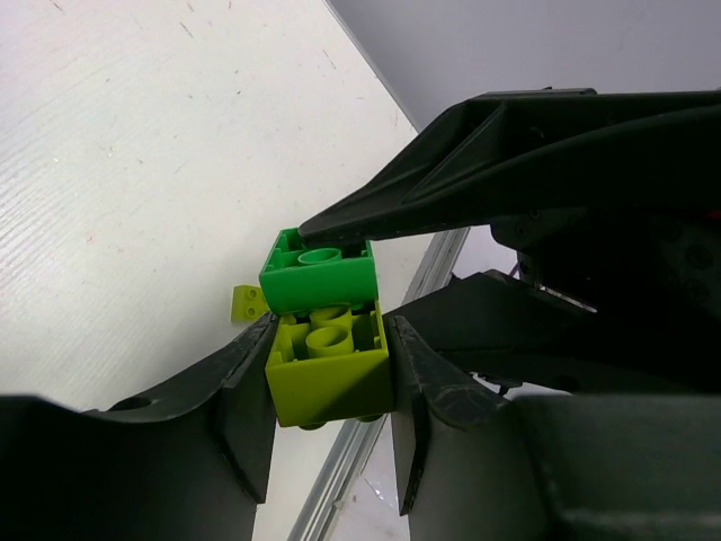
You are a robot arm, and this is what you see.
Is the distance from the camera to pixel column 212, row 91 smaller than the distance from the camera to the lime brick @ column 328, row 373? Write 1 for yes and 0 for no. 0
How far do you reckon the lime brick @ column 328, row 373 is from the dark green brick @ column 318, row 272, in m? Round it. 0.03 meters
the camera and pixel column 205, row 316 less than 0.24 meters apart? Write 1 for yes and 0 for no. 0
